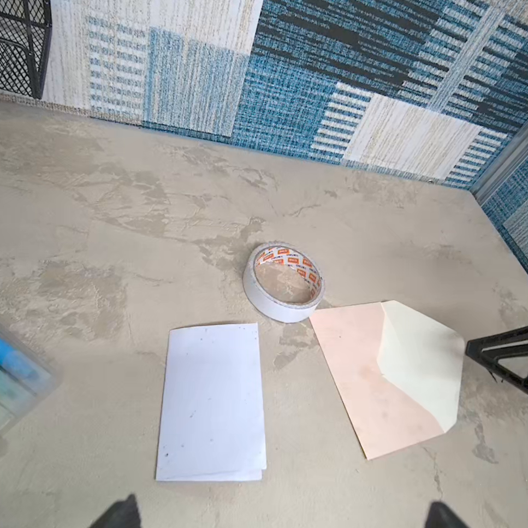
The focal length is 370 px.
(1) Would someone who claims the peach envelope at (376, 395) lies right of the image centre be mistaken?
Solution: no
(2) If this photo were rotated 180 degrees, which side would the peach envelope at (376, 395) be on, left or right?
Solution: left
